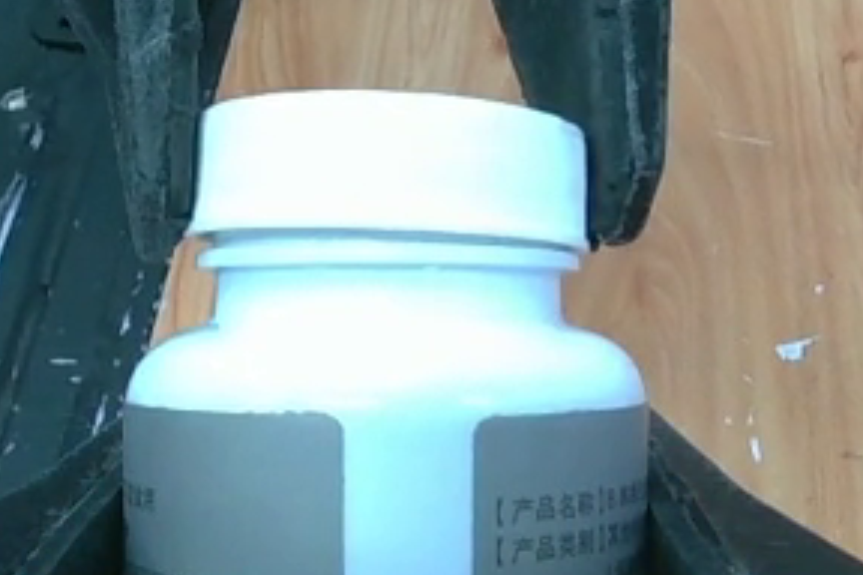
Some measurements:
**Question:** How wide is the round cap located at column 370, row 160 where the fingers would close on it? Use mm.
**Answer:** Roughly 12 mm

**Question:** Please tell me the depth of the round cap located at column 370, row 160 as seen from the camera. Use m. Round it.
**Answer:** Roughly 0.10 m

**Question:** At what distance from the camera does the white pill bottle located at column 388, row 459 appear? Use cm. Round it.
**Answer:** Roughly 9 cm

